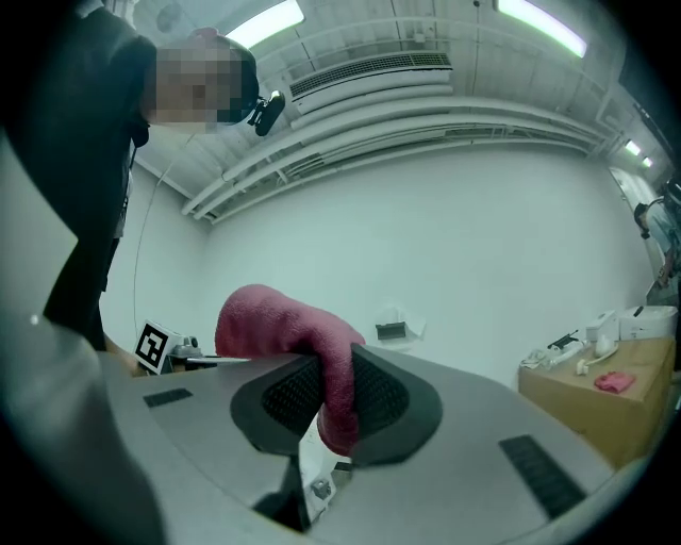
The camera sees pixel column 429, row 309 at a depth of 854 mm.
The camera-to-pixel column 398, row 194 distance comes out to 1136 mm.
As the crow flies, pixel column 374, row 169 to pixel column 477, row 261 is 1104 mm.
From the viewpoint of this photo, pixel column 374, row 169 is 1288 mm away.
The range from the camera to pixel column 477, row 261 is 828 mm.
